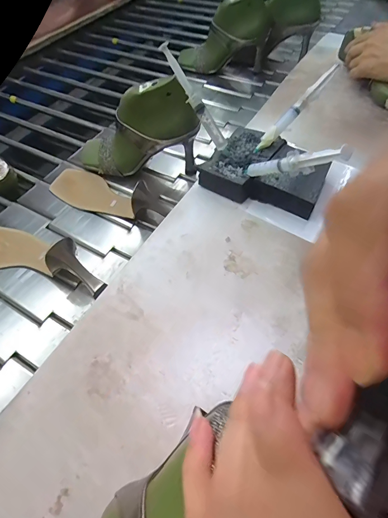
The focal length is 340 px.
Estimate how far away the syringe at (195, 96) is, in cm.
46.4
